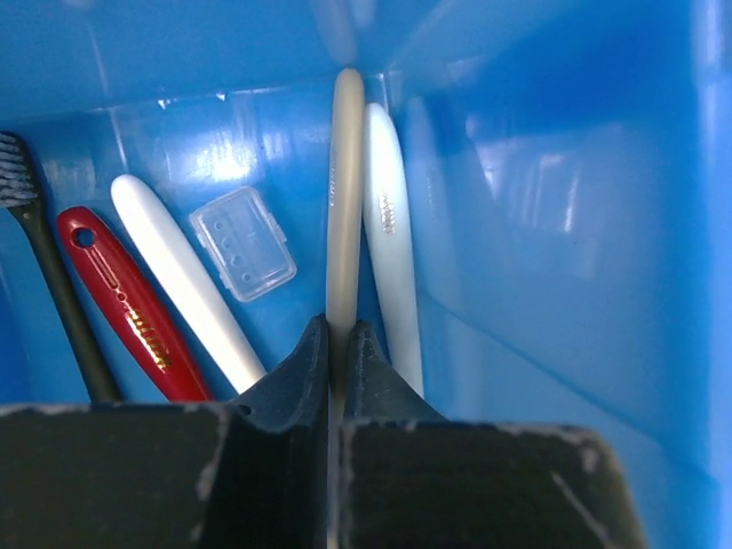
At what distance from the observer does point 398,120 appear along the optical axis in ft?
0.45

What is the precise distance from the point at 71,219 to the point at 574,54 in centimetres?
12.8

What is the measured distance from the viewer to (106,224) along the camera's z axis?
0.13 meters

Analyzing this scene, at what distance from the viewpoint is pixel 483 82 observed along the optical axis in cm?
8.7

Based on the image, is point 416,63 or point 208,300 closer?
point 416,63

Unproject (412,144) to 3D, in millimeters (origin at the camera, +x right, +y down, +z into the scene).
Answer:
(14, -39, 131)

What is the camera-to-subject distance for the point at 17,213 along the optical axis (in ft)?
0.41

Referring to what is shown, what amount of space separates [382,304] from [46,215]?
0.10m

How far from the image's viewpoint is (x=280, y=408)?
0.08 meters

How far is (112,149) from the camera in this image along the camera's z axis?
0.13m

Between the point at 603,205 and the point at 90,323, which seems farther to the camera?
the point at 90,323

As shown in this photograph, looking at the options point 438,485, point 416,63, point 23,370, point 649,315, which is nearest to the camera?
point 438,485

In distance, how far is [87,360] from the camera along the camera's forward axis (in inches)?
5.32

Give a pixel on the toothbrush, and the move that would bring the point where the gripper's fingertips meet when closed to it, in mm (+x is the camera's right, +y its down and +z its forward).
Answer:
[344, 195], offset (0, -42, -19)

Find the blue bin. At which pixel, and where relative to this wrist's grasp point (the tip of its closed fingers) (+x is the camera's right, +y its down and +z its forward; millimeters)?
(549, 206), offset (37, -30, -74)

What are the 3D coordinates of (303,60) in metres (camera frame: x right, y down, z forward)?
(-0.016, -0.057, 0.116)

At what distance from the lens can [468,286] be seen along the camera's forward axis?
11.5 cm

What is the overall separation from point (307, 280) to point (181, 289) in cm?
3.9

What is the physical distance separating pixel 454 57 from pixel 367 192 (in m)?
0.05
